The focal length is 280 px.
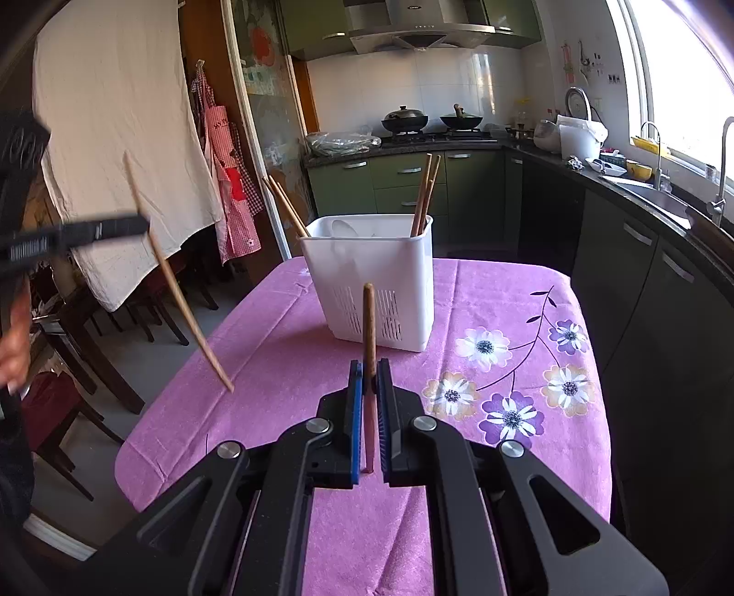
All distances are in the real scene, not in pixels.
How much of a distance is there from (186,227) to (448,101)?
199.4 centimetres

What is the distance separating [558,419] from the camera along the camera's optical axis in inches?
8.99

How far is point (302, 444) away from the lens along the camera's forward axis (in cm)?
7.0

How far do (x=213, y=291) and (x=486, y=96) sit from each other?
275.3 centimetres

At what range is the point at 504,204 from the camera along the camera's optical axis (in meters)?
1.657

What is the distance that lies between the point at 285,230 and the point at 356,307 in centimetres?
120.0

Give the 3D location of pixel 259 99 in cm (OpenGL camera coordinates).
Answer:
(-53.7, 103.5, -109.4)

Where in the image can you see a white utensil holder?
(374, 280)

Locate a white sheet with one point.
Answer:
[115,138]

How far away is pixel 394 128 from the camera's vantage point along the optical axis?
1649 millimetres

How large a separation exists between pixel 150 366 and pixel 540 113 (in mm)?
3304

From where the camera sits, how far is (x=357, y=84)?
1694 mm

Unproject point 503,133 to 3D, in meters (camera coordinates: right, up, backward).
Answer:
(1.010, 1.234, -1.607)

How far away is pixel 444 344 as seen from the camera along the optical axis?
1.152 ft

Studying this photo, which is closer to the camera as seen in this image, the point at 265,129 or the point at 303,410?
the point at 303,410

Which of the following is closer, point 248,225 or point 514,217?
point 248,225

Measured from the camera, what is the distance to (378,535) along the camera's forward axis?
0.595 feet

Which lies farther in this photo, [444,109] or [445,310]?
[444,109]

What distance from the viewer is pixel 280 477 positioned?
5.9 centimetres

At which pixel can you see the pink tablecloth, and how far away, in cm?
(285, 367), 36.5 cm

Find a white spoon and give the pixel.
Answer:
(342,229)
